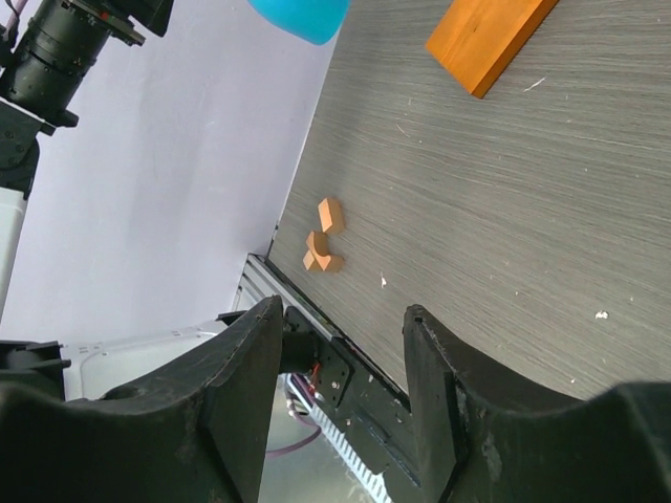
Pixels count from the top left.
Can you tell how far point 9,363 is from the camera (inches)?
Its depth is about 19.1 in.
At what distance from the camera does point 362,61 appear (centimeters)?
It's roughly 71.2 cm from the lens.
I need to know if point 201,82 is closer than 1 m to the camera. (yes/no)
Yes
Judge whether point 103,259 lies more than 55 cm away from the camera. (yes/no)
Yes
